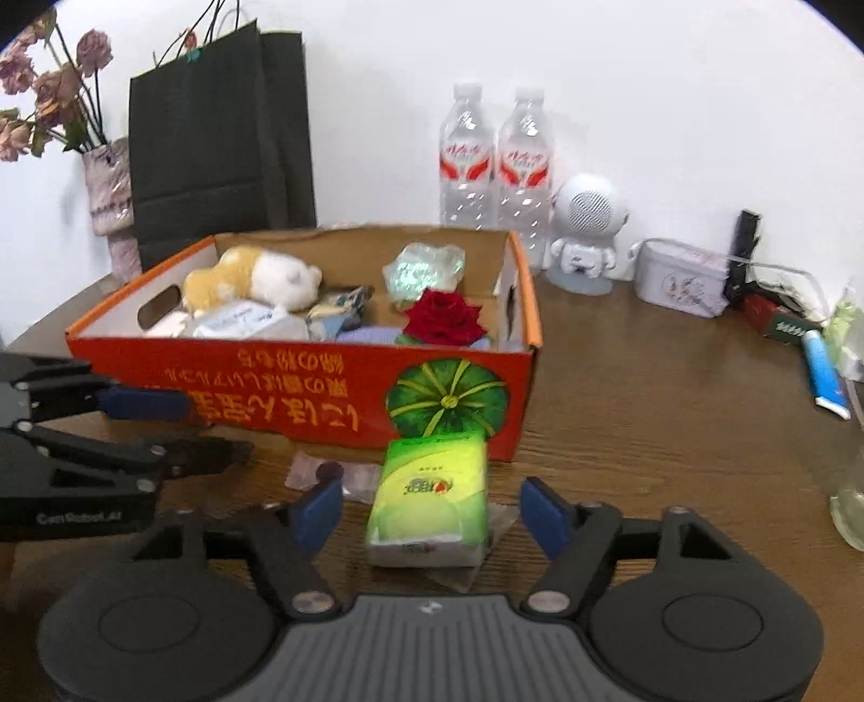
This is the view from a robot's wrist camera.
<question>If a crop box centered on the white robot speaker were slid until it was centered on the green packet located at (427,520), would it slide right or left?</question>
<answer>Left</answer>
<question>If rows were numbered upward starting from the bottom edge, which of the green packet located at (427,520) or the white robot speaker would be in a lower-numbered row?</question>
<answer>The green packet</answer>
<question>Which way must the camera pan, left or right, for the white robot speaker to leave the frame without ever passing the middle?</question>
<answer>Left</answer>
<question>If the image were displayed upside down on a monitor, which of the white robot speaker or the green packet located at (427,520) would a viewer see further up the screen?</question>
<answer>The green packet</answer>
<question>Suppose a sound pulse were emitted from the camera. Which would it hit later, the green packet located at (427,520) or the white robot speaker?</question>
<answer>The white robot speaker</answer>
